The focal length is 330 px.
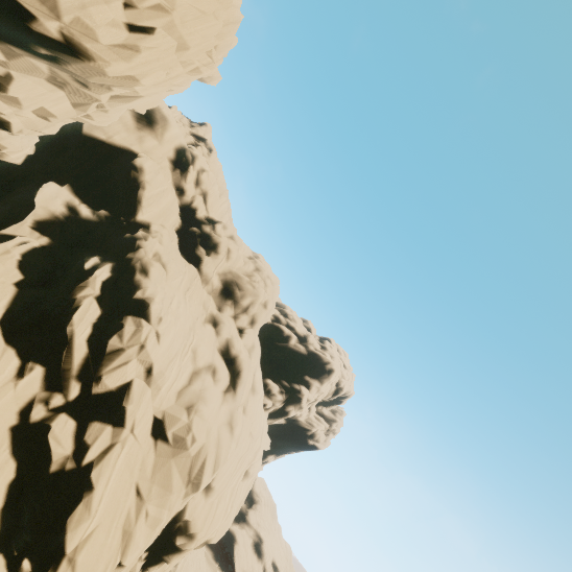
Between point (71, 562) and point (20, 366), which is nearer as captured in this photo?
point (71, 562)

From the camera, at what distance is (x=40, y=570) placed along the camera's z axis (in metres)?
12.2

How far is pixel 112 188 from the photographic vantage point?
1045 inches

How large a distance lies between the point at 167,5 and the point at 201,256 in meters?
19.8

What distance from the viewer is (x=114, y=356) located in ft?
57.7

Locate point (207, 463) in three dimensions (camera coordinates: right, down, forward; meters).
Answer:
(-4.83, 10.71, 19.71)

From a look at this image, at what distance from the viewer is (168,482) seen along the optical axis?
17.6 metres

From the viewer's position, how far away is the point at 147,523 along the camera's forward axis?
15.9 m

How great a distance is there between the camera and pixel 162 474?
17608 mm

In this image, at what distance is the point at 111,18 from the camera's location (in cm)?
1185

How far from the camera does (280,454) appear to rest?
58618 millimetres

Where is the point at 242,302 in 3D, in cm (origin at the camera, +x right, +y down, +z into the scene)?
(-428, 158, 3161)

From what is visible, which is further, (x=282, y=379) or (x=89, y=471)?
(x=282, y=379)

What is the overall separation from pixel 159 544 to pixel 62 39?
26101mm

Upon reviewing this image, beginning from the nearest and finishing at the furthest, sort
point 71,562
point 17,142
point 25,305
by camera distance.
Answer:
point 71,562 < point 25,305 < point 17,142

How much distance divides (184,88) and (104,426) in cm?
2813

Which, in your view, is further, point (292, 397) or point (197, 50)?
point (292, 397)

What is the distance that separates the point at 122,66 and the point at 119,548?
800 inches

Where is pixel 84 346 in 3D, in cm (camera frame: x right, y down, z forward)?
(-1051, 312, 1680)

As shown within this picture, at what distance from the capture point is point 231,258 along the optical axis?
33012mm

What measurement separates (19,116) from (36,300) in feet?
31.9

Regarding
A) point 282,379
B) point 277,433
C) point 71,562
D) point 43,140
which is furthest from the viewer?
point 277,433

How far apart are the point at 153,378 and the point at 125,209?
14471 millimetres
